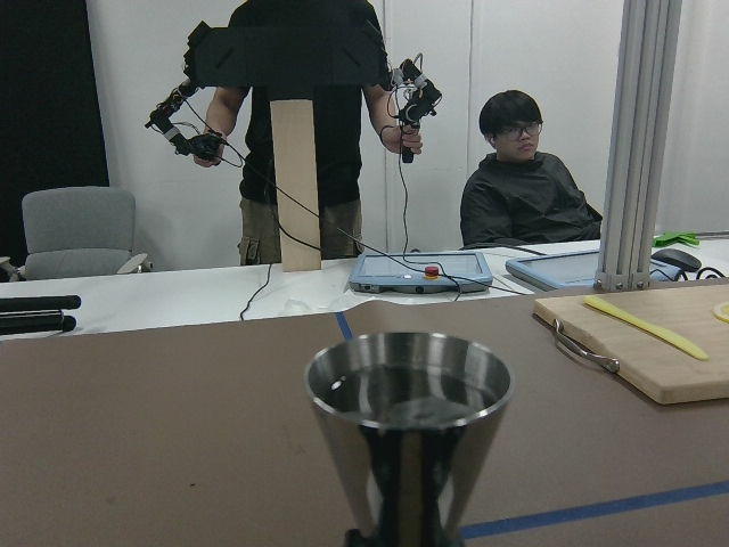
In this picture, how far from the camera is the spot at (525, 79)? (Unit: centimetres) ~260.3 cm.
How far away does the spot at (509, 349) sit from the point where this was shot? (Unit: centimetres) ~56.0 cm.
Compute the norm of the vector from the spot at (501, 147) to the spot at (509, 349). (Unit: centimetres) ~145.8 cm.
Give me the difference in range between the spot at (501, 147) and the spot at (106, 288), the first being farther. (Unit: centimetres) ~69.4 cm.
Tell me if the spot at (187, 389) is nearer to the camera than 30 cm. No.
Who's closer to the camera, the spot at (522, 182) or the spot at (422, 528)? The spot at (422, 528).
Determine the distance from the spot at (106, 288) to the spot at (422, 528). (Unit: centimetres) ~116.0 cm.
